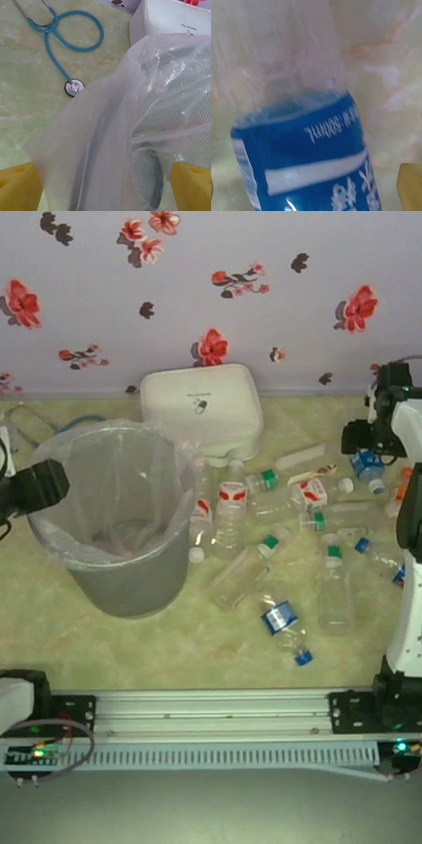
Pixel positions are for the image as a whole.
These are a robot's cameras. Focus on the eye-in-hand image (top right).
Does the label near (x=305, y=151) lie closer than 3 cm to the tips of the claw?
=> Yep
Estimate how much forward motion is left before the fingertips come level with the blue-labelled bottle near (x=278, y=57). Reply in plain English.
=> Projected onto the approach axis, the distance from the fingertips to the blue-labelled bottle near (x=278, y=57) comes to 7.2 cm.
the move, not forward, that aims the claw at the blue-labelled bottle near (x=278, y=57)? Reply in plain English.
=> The gripper is lined up with the blue-labelled bottle near (x=278, y=57) once it moves 1.6 cm to the left and 2.7 cm up.
